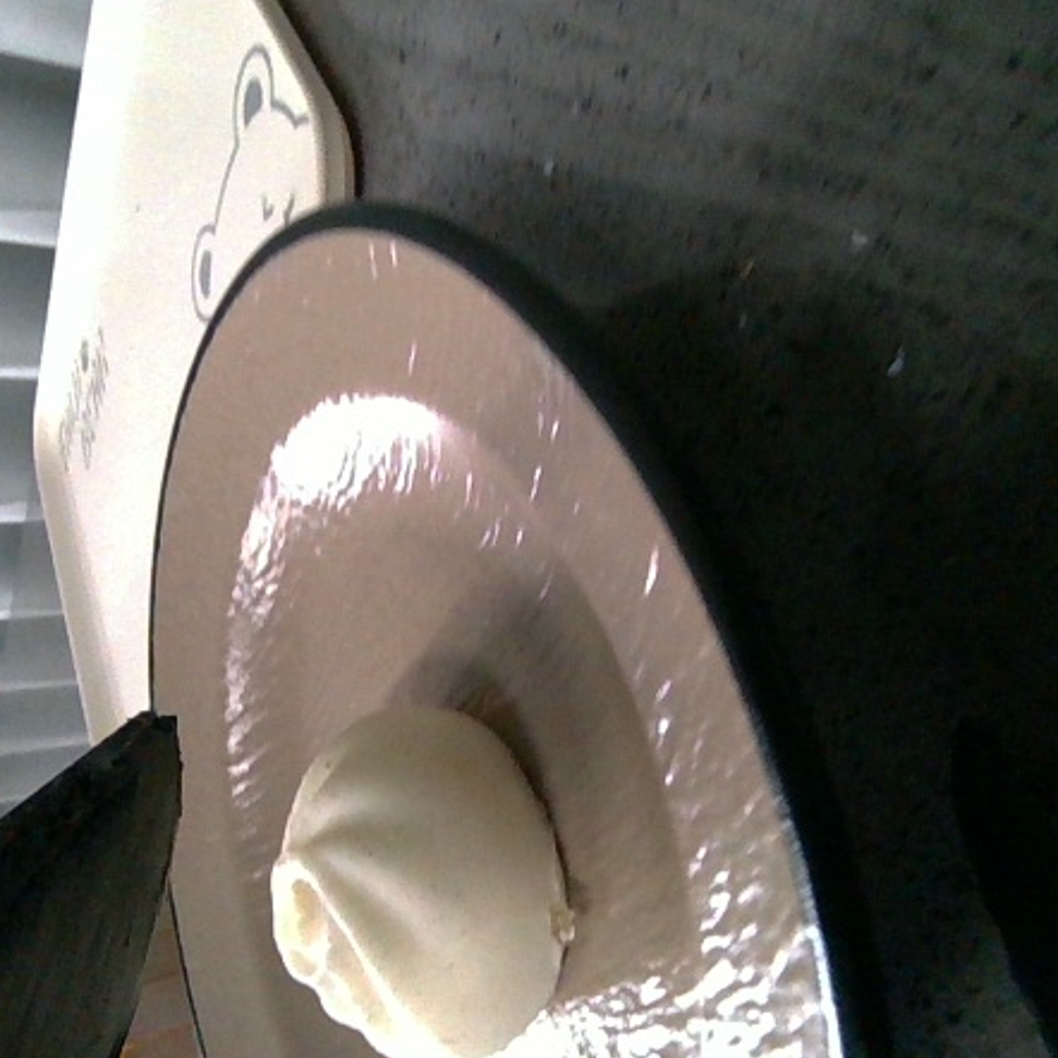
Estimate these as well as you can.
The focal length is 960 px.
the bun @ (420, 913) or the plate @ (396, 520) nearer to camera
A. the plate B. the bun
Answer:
B
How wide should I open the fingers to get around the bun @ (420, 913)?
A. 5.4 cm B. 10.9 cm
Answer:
A
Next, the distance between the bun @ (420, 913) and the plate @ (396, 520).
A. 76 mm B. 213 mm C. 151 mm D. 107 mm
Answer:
A
